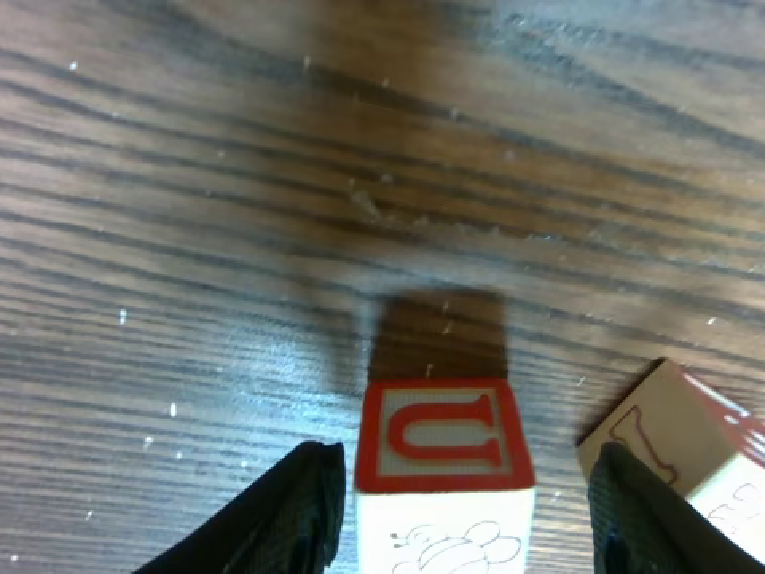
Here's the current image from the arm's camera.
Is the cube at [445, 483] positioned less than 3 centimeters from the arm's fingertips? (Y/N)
Y.
